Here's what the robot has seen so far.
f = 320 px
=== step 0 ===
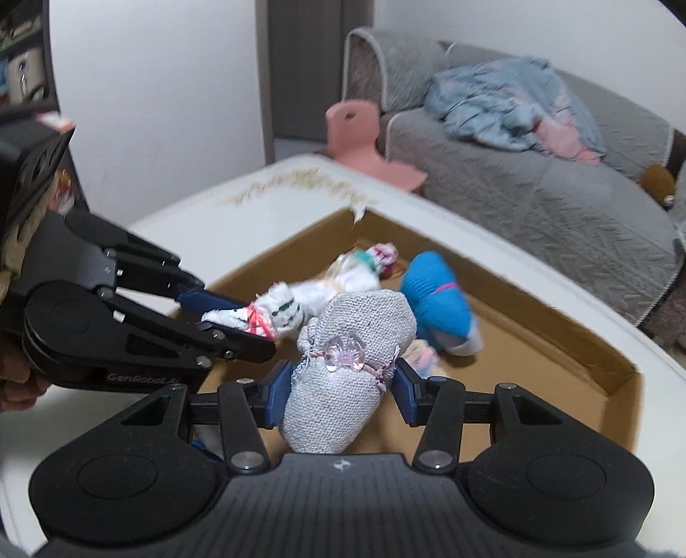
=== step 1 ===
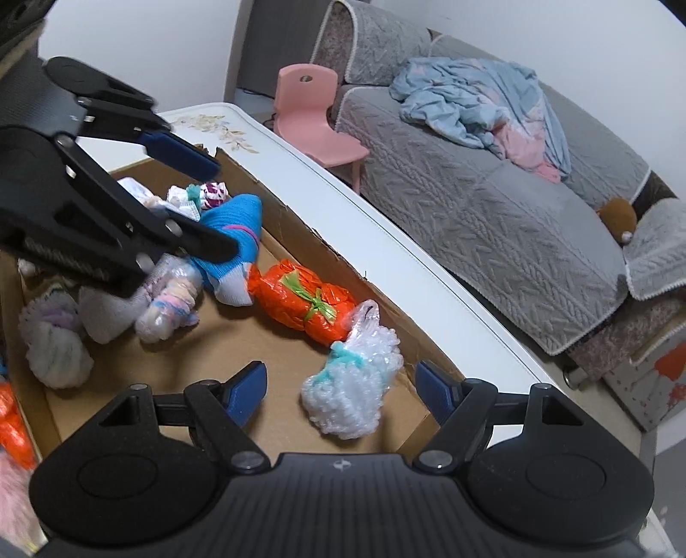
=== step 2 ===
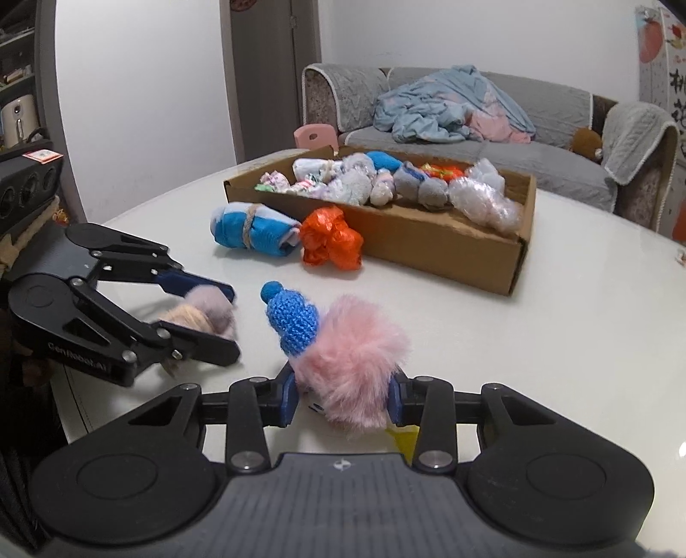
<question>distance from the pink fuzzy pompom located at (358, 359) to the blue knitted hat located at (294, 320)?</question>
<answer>Roughly 1.3 inches.</answer>
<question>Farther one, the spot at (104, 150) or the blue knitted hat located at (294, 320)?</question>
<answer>The spot at (104, 150).</answer>
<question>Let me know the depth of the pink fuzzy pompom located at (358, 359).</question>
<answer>Roughly 4.5 inches.</answer>
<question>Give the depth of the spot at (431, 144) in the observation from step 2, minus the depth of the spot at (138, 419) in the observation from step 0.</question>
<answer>41.8 inches.</answer>
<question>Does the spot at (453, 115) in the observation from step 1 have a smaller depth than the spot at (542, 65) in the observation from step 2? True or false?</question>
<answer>True.</answer>
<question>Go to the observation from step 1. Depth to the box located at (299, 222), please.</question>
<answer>Roughly 9.4 inches.</answer>
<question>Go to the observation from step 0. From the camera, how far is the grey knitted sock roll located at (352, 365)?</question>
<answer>Roughly 4.9 inches.</answer>
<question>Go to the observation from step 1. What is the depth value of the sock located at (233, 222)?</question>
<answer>Roughly 8.5 inches.</answer>
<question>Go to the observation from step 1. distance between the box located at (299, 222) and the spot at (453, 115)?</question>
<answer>Roughly 35.9 inches.</answer>
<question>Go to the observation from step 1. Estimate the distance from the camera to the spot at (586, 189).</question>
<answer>Roughly 38.2 inches.</answer>
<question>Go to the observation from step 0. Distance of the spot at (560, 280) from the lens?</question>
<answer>Roughly 12.3 inches.</answer>
